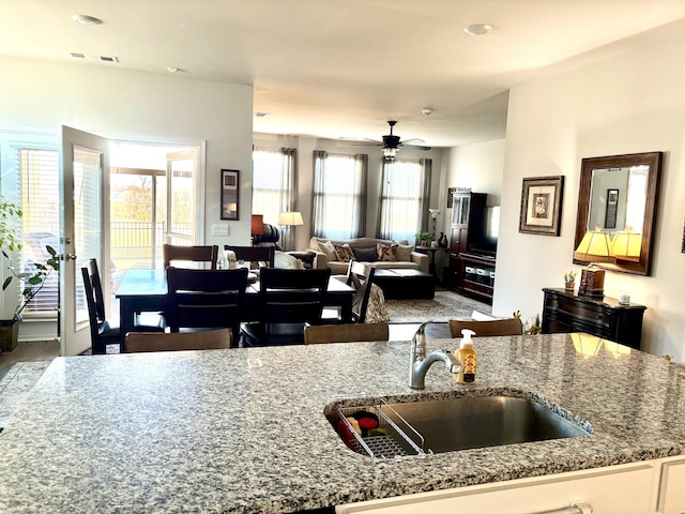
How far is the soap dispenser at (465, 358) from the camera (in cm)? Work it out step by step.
Edge pixels: (466, 328), (465, 383)
Actual size ≈ 17.7 cm
Apparent size = √((466 - 465)² + (383 - 328)²) = 55 px
Focal length ≈ 490 px
Depth = focal length · actual size / apparent size = 490 · 17.7 / 55 = 157.7 cm
